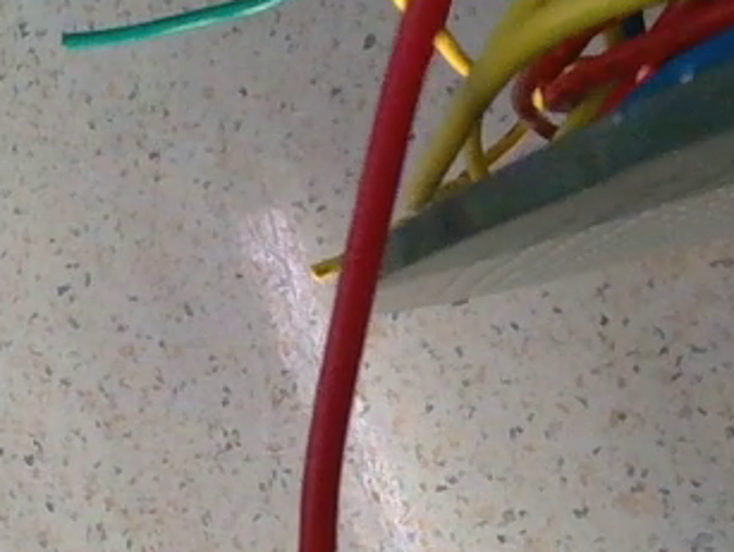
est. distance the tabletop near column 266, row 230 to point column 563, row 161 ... 21 centimetres
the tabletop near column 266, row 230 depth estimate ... 26 centimetres
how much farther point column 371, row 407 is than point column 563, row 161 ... 19 centimetres
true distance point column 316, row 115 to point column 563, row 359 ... 9 centimetres
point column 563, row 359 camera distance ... 23 centimetres
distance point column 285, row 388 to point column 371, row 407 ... 3 centimetres
